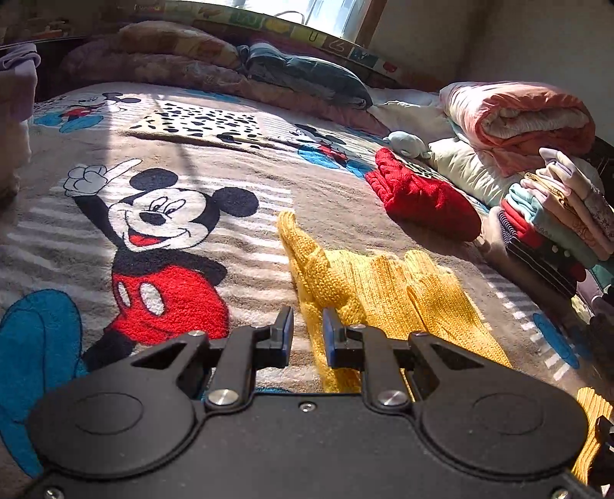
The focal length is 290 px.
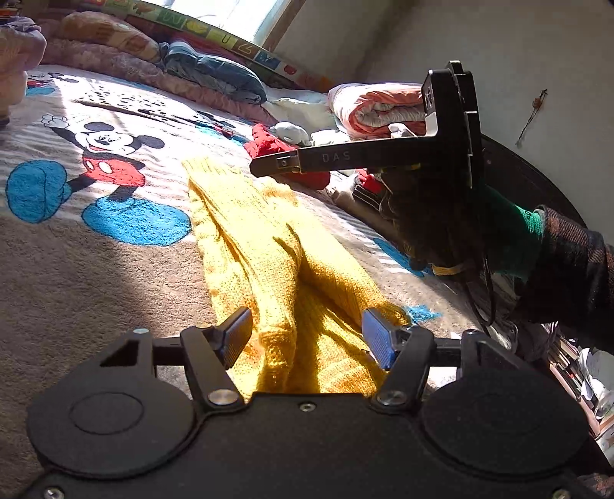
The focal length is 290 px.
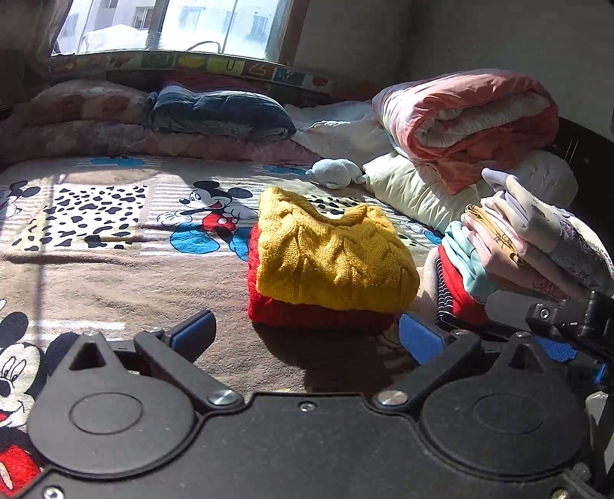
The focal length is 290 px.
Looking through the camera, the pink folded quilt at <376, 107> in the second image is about 1.058 metres away.
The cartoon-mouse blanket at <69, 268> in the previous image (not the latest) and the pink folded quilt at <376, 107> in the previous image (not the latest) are 1.173 metres apart.
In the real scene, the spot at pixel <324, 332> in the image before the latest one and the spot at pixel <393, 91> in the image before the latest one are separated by 1.108 metres, point to point.
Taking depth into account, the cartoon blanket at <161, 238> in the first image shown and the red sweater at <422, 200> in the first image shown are 0.363 metres apart.
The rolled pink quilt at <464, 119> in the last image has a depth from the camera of 0.660 metres.
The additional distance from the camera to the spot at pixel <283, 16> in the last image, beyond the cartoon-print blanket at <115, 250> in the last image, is 0.788 metres.
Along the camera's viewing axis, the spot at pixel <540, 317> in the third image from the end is 0.351 metres out.
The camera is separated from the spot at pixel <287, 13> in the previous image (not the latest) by 1.389 metres.
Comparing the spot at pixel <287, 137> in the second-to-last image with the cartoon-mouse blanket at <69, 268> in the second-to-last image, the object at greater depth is the spot at pixel <287, 137> in the second-to-last image.
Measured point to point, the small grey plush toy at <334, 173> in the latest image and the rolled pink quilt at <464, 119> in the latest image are 0.436 metres apart.
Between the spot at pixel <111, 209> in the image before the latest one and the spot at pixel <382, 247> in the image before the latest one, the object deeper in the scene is the spot at pixel <382, 247> in the image before the latest one.
